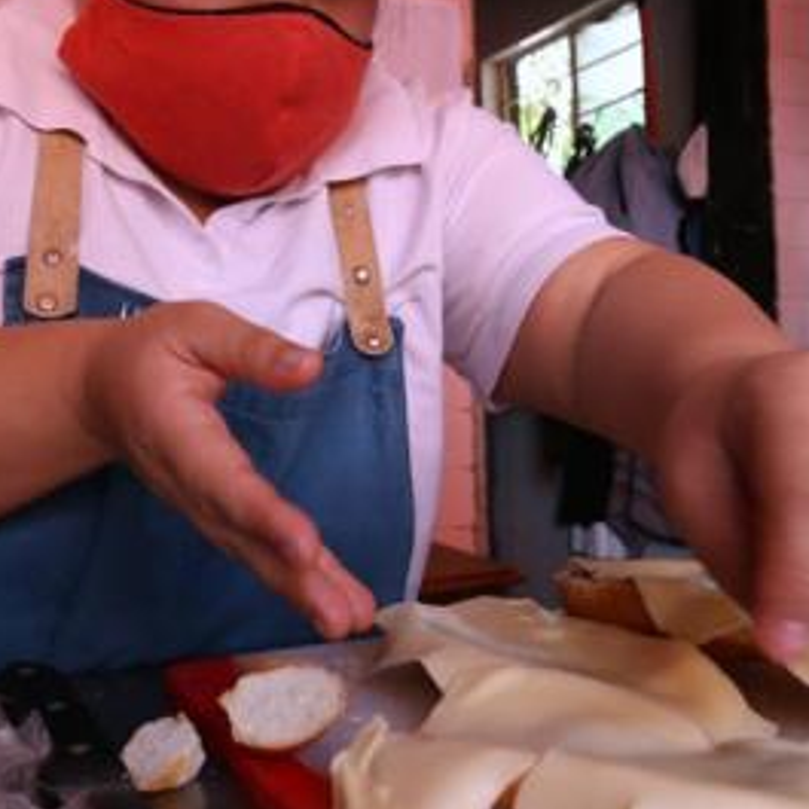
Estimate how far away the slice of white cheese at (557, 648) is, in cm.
57.8
